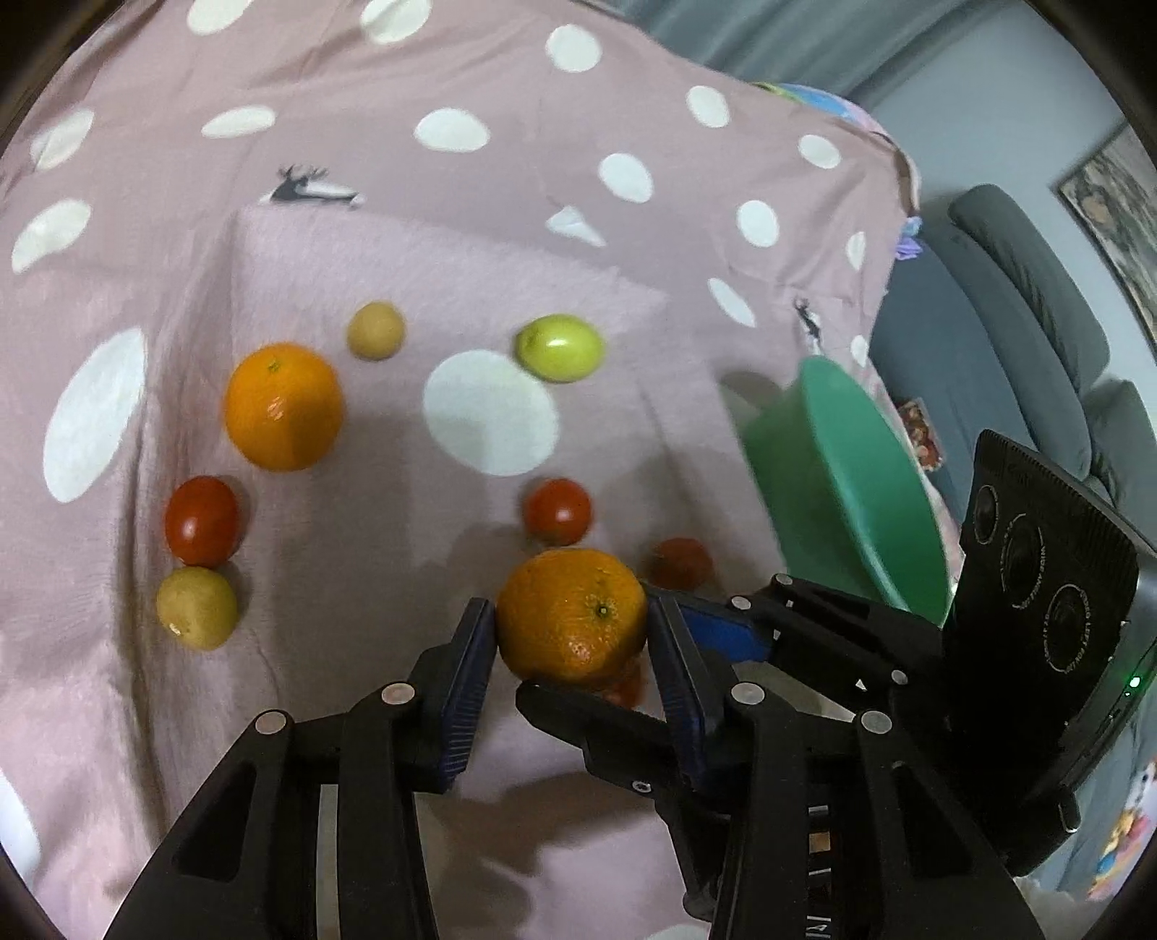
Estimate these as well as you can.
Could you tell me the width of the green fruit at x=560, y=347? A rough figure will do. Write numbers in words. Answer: five centimetres
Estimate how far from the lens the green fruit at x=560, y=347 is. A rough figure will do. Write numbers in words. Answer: twenty-one centimetres
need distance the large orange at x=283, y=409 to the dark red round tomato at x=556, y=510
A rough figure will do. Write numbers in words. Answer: eleven centimetres
